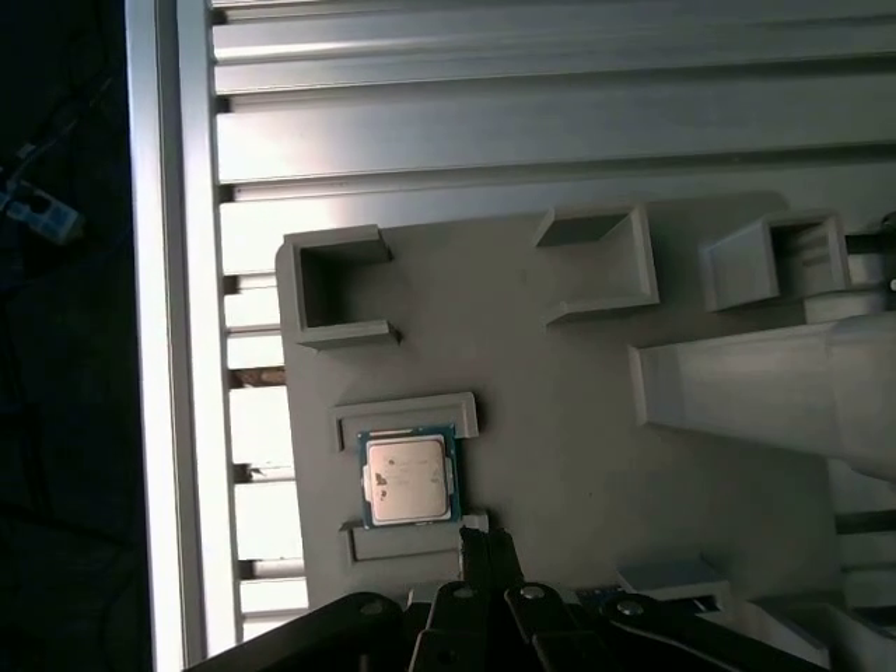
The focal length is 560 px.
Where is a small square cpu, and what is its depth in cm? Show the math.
Pixel: (409, 465)
Opposite edges: (406, 429), (413, 524)
Size in pixels = sqrt((413 - 406)**2 + (524 - 429)**2) = 95 px
Real size ~ 3.6 cm
Distance = focal length * real size / size in pixels = 560 * 3.6 / 95 = 21.2 cm
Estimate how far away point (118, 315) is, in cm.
103.3
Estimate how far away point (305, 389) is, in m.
0.23
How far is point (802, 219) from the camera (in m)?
0.19
